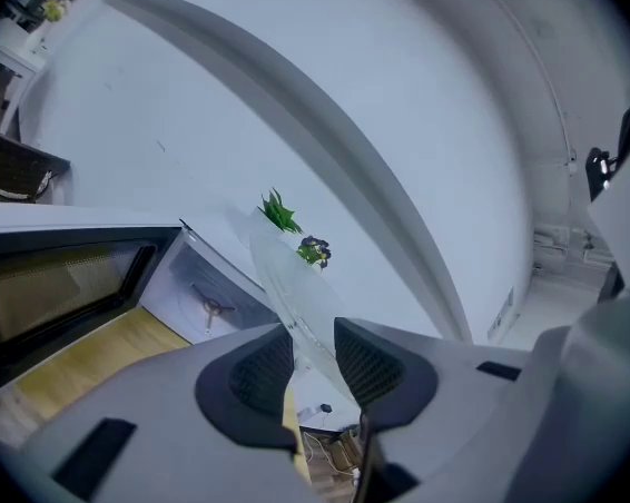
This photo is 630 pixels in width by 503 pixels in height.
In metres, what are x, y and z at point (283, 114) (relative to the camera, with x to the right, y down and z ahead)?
(-0.117, -0.512, 0.509)

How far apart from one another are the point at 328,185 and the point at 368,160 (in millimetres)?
174

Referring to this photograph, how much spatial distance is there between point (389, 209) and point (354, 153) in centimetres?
28.9

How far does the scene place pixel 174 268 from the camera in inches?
15.35

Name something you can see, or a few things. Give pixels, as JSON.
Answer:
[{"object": "plate", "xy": [287, 285]}]

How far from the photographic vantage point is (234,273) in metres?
0.31

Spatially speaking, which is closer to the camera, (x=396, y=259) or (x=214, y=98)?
(x=214, y=98)

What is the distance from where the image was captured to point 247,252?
0.41 m

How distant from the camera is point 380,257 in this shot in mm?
741

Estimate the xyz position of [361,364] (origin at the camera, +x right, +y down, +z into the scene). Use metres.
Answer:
(0.027, 0.066, 0.087)

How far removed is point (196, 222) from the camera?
30.3 centimetres

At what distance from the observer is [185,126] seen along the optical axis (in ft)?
1.43

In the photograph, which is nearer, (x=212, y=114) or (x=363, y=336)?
(x=363, y=336)

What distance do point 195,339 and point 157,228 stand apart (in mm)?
286

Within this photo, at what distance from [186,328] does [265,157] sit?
58.0 centimetres

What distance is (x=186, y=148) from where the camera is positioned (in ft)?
1.51

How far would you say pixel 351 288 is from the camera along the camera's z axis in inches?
29.36

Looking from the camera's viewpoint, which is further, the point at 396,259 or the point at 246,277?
the point at 396,259
